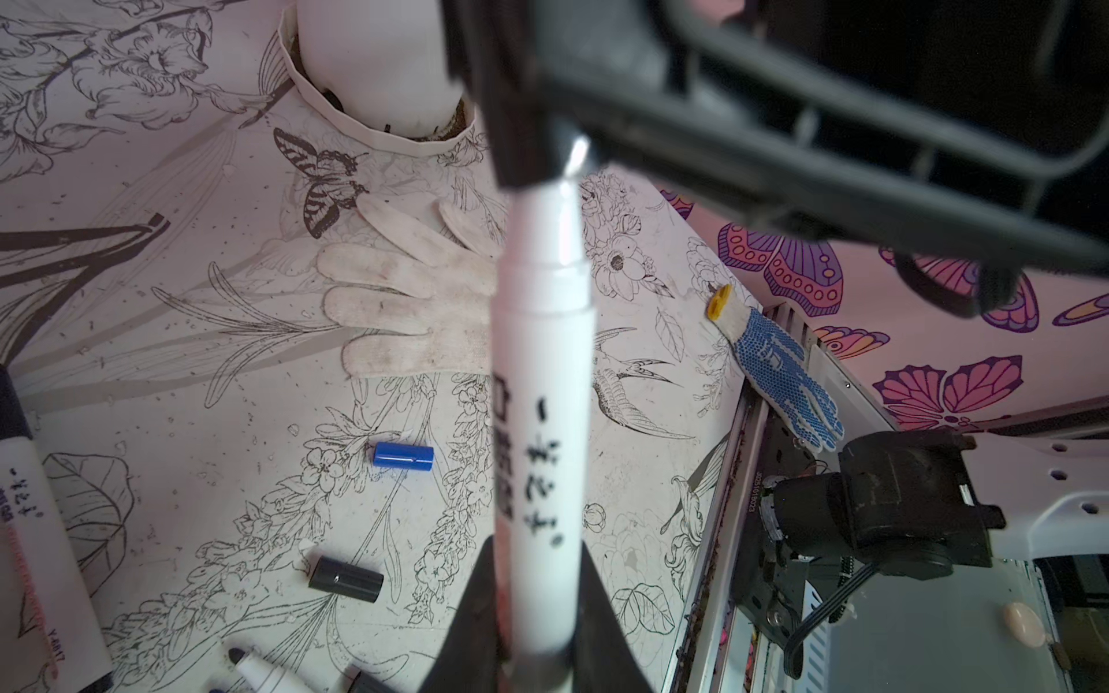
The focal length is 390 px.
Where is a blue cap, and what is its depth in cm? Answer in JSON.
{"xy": [402, 457], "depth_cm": 23.3}
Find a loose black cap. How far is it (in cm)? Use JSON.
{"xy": [348, 578], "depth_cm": 19.8}
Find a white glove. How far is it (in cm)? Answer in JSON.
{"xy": [408, 319], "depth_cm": 27.2}
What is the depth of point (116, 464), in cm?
18.2
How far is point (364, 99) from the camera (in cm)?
30.2
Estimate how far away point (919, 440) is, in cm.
28.0
